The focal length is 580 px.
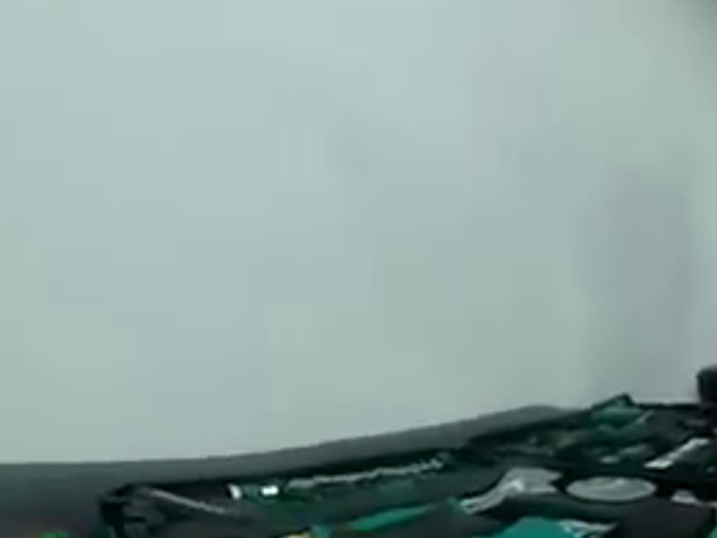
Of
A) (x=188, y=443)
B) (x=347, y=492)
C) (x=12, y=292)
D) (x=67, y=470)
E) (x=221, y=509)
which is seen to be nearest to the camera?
(x=221, y=509)

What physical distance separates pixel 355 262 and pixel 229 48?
32.2 centimetres

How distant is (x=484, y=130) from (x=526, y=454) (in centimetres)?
62.5

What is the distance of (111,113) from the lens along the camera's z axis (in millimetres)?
613

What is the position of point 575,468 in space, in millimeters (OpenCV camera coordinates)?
(156, 128, 364)

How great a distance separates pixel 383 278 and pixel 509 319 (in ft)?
0.84

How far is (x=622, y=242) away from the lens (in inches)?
44.48

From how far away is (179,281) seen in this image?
63.5 centimetres

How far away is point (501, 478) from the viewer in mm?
352

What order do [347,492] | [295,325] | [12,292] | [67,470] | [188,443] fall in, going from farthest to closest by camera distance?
1. [295,325]
2. [188,443]
3. [12,292]
4. [67,470]
5. [347,492]

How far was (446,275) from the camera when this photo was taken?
2.782 feet

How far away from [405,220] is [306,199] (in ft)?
0.51

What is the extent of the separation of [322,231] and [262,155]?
12.3 centimetres

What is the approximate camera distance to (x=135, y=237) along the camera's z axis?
24.13 inches

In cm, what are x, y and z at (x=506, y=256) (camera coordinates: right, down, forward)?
(24.3, -2.1, 92.4)

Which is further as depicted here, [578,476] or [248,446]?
[248,446]

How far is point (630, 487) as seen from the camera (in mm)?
295

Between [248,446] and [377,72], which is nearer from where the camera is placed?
[248,446]

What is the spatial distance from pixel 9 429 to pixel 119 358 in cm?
14.6

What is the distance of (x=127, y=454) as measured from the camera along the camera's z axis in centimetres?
58.1

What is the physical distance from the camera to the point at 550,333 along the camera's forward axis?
96.9 cm

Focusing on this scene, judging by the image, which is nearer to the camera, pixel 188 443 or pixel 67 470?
pixel 67 470

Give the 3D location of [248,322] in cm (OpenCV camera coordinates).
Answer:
(-12.9, 6.3, 67.5)
